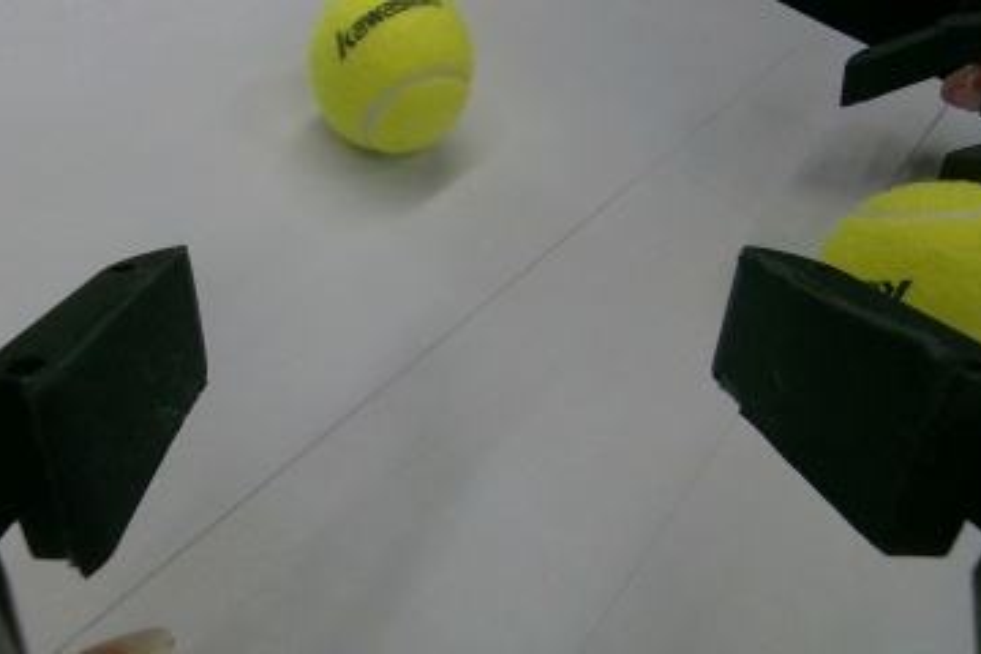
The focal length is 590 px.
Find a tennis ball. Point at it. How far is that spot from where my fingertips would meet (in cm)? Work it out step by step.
Where the fingertips would meet: at (448, 301), depth ≈ 10.8 cm
Tennis ball: at (391, 61), depth ≈ 20.8 cm
Ahead = object depth − fingertip depth = 20.8 − 10.8 = 10.0 cm
Right of the fingertips ≈ -1.6 cm
Down from the fingertips ≈ -8.9 cm
Straight-line distance = √(ahead² + right² + down²) = √(10.0² + (-1.6)² + (-8.9)²) = 13.5 cm
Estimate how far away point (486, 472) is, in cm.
18.1
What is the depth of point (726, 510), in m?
0.188
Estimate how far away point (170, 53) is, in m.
0.273
